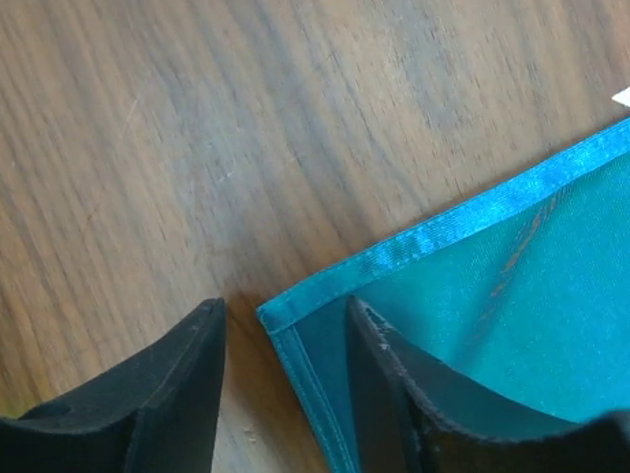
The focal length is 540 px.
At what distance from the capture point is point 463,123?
15.0 cm

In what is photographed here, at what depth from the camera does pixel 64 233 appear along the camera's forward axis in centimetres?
16.0

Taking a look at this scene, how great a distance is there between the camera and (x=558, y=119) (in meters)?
0.148

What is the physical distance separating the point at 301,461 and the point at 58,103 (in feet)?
0.426

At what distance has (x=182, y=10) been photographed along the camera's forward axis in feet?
0.499

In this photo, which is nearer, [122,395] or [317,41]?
[122,395]

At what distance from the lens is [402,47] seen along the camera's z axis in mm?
149

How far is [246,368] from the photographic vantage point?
6.28 inches

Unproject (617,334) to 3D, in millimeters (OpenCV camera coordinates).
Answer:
(83, 27, 151)

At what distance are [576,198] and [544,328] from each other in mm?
37

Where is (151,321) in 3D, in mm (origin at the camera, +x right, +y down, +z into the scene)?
(-50, 26, 160)

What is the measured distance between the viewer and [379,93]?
0.494ft

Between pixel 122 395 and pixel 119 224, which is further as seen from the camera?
pixel 119 224

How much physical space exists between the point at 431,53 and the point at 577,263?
0.070 m

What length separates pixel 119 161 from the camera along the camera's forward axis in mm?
157

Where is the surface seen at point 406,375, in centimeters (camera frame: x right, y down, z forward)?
(1.5, 2.4, 9.2)

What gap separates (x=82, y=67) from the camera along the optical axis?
0.155 meters

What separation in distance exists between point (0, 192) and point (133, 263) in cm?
4.7

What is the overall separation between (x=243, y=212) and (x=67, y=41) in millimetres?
73

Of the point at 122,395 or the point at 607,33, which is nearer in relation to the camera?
the point at 122,395

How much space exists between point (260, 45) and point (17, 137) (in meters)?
0.079
